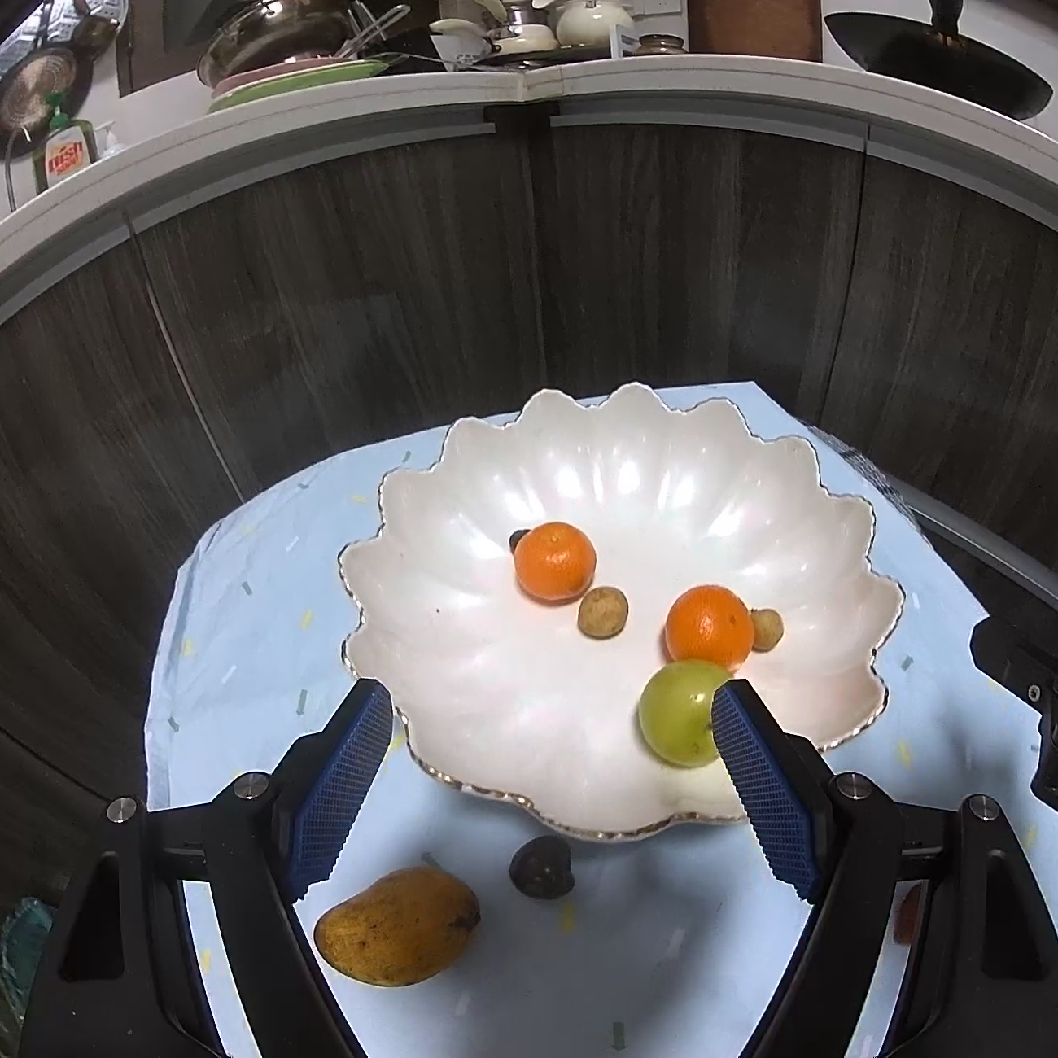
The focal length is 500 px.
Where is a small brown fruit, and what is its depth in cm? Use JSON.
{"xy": [603, 613], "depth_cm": 25.7}
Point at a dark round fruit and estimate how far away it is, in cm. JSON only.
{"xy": [541, 867], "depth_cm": 17.8}
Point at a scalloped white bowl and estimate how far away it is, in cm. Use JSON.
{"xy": [623, 480], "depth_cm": 33.6}
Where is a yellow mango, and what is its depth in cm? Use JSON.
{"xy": [397, 924], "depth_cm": 14.9}
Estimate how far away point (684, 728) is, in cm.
19.4
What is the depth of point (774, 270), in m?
0.386
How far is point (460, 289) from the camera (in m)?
0.507
